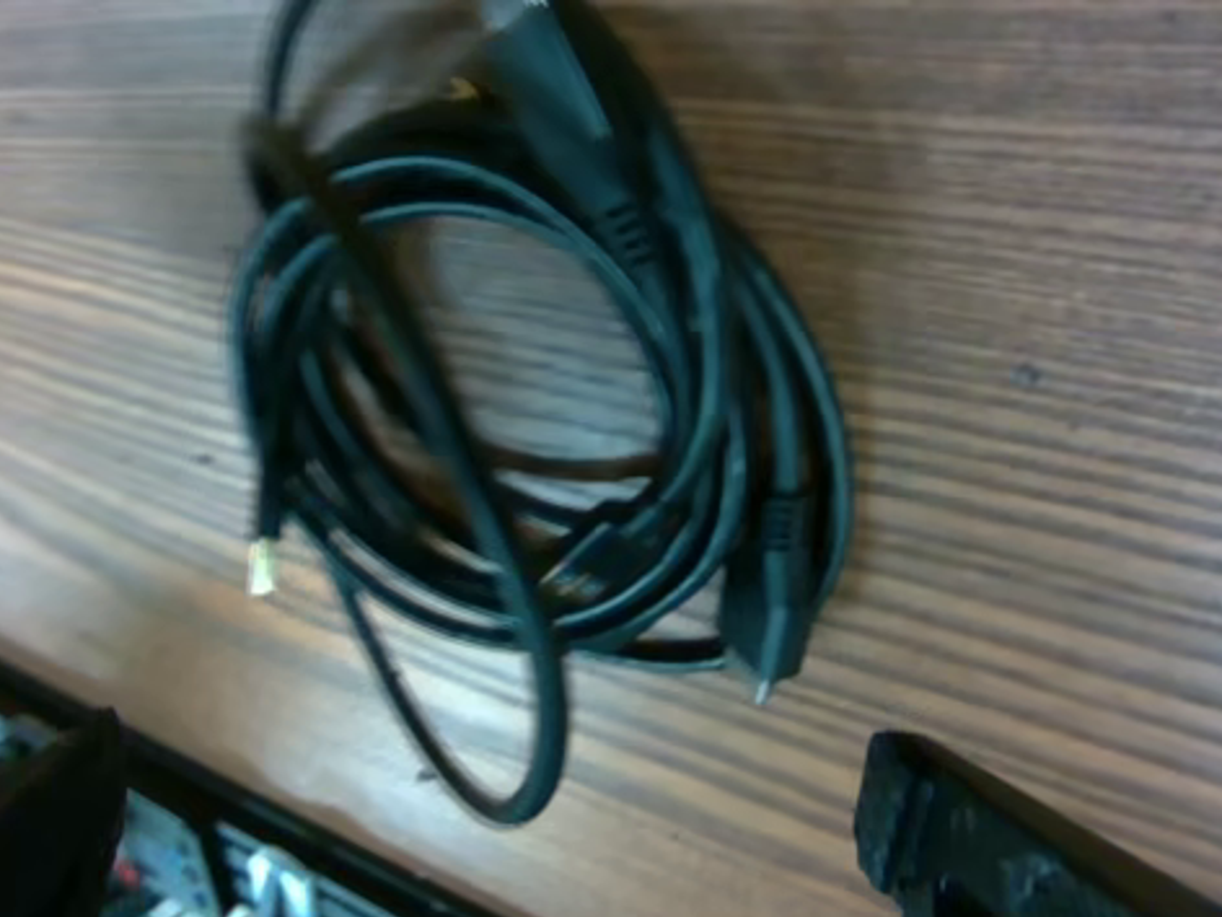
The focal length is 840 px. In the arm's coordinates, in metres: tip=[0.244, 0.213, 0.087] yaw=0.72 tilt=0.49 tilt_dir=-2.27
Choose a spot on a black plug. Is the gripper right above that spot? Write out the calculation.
Black plug: at (767, 568)
Going straight down, the gripper lands at: (577, 661)
Error right in the picture ≈ 0.013 m
Error up in the picture ≈ -0.018 m (as if seen from straight overhead; perspective puts the point's pixel above the landing spot)
Picture right, in the arm's axes = (cos(yaw), sin(yaw)) = (cos(0.72), sin(0.72)) = (0.752, 0.659)
Picture up, in the arm's axes = (-sin(yaw), cos(yaw)) = (-0.659, 0.752)
Move = error right × picture right + error up × picture up = 0.013 × (0.752, 0.659) + (-0.018) × (-0.659, 0.752) = (0.022, -0.005) m
Goal = tip + move = (0.244, 0.213) + (0.022, -0.005) = (0.266, 0.208) m
Distance to move = √(0.022² + (-0.005)²) = 0.023 m
Lined up (within 0.02 m)? 0.023 ≥ 0.02, so no
